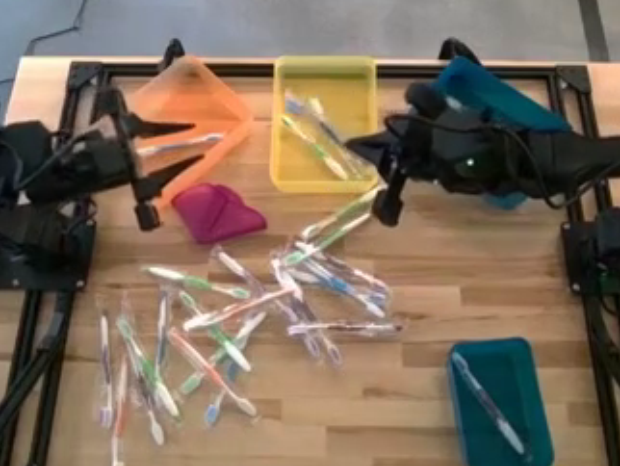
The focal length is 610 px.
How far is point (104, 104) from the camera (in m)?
0.739
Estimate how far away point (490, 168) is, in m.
0.684
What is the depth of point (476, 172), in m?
0.684
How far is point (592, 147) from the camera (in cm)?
69.4
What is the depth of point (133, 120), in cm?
74.0
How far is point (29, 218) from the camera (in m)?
0.908
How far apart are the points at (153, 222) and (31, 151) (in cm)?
15.8
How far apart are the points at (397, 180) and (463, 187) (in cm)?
8.3
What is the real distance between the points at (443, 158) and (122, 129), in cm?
39.3
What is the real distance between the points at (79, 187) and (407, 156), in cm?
39.0
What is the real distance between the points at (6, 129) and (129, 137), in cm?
14.2
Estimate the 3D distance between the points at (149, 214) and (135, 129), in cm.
10.3
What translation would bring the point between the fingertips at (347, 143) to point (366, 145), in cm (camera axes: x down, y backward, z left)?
0.3, 1.4, -2.5
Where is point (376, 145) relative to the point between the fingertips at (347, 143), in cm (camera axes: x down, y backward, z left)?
0.3, 2.1, -3.7
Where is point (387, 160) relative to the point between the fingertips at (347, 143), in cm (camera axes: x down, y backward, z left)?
2.4, 5.0, -4.9
